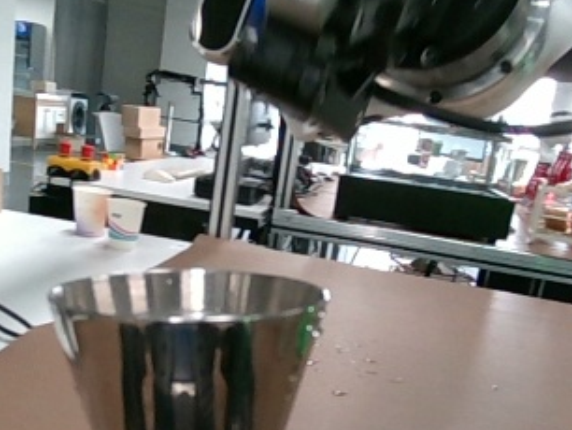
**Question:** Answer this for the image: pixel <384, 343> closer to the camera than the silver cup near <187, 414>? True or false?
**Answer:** false

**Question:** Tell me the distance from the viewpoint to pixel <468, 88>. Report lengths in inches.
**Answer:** roughly 12.8 in

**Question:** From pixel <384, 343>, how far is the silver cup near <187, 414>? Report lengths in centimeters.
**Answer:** roughly 85.2 cm

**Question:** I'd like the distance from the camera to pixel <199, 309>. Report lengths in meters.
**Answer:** roughly 0.138 m

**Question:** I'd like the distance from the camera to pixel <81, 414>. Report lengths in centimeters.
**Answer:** roughly 59.7 cm

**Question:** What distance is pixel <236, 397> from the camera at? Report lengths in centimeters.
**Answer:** roughly 11.1 cm

